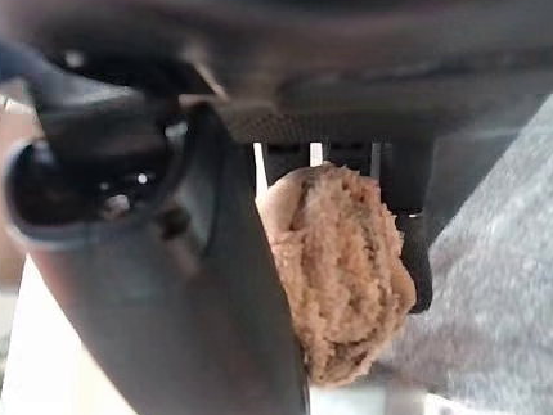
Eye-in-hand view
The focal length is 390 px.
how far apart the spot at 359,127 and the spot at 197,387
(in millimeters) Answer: 59 millimeters.
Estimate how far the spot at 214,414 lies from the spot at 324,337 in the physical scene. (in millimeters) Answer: 27 millimeters.
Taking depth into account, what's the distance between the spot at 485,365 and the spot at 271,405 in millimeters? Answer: 456 millimeters.
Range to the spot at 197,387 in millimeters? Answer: 70 millimeters.
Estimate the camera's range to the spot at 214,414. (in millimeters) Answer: 74 millimeters.
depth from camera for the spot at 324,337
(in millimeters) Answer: 80 millimeters.
